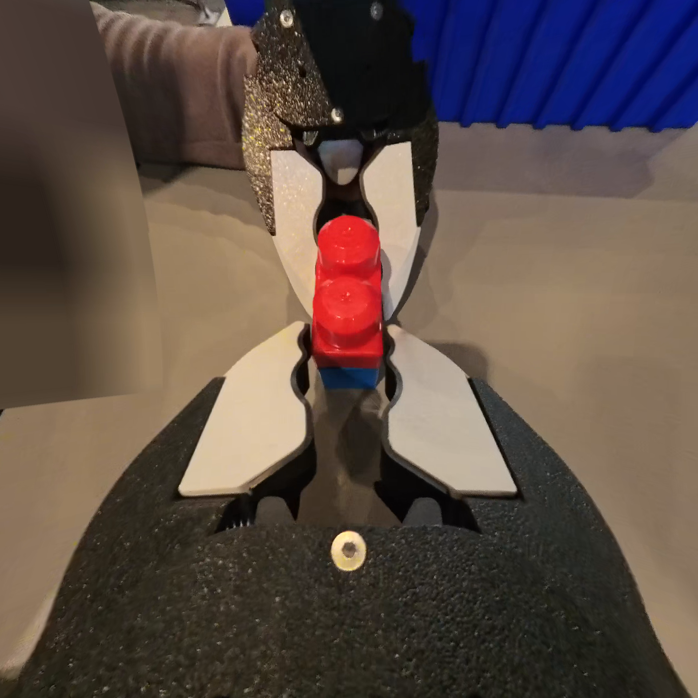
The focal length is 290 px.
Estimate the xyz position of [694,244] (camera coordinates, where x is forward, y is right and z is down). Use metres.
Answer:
(0.208, 0.245, -0.074)

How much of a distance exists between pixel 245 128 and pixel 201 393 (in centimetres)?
13.6

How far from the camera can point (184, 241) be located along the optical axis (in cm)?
22.5

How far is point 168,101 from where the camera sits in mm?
222

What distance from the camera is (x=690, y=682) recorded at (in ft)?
0.41

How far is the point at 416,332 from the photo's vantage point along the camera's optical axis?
0.19 m

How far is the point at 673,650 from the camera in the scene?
0.13 meters

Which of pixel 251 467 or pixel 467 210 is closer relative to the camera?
pixel 251 467

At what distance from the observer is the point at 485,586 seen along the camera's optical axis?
4.4 centimetres

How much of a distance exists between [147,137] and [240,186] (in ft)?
0.28

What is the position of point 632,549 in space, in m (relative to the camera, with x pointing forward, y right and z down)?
(0.142, 0.138, 0.097)

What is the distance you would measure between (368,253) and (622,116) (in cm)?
29.1

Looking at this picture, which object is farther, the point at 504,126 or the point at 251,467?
the point at 504,126

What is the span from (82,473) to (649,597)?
0.960 ft

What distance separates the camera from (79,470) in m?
0.17

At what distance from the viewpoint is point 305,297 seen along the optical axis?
6.76 inches

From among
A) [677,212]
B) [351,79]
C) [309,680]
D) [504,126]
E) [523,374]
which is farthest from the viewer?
[504,126]

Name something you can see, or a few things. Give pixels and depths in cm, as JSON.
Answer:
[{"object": "blue block", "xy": [349, 377], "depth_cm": 15.0}, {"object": "blue ribbed panel", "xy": [566, 56], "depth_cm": 21.4}, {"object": "red block", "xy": [347, 302], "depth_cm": 11.1}]
